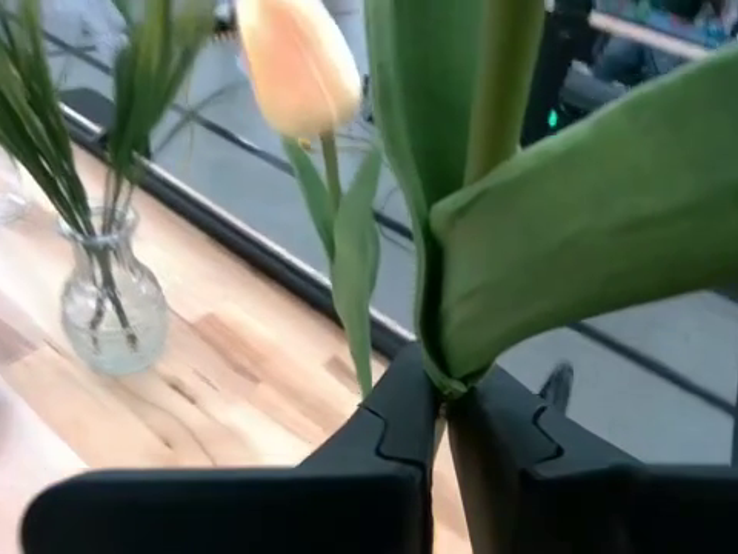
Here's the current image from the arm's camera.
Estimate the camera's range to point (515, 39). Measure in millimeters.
66 millimeters
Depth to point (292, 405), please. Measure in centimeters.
41.4 centimeters
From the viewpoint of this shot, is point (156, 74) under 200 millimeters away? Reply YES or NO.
NO
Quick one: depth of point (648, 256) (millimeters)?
60 millimeters
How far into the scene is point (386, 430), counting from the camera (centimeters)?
6.6 centimeters
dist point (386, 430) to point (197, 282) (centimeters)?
46.7 centimeters
